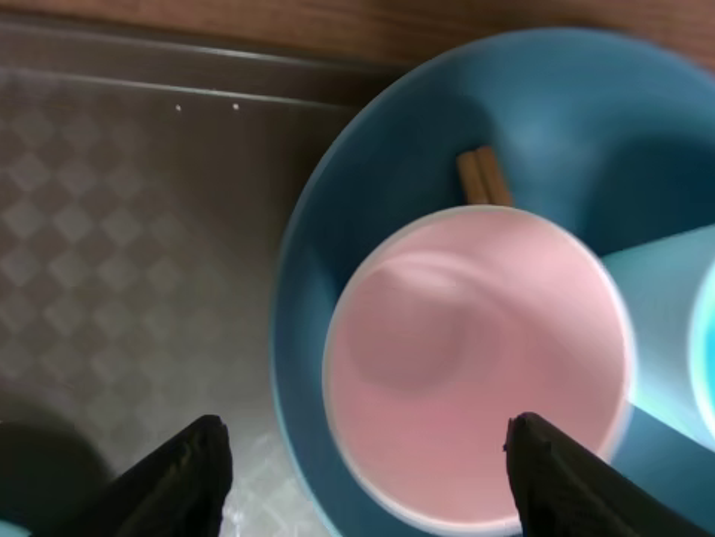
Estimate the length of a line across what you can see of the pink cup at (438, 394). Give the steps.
Actual size ≈ 7.6 cm
Endpoints: (348, 467), (602, 266)
Size in pixels = √((602 - 348)² + (467 - 266)²) = 324 px
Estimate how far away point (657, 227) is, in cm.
19.6
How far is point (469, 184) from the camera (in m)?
0.189
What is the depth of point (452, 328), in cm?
18.8
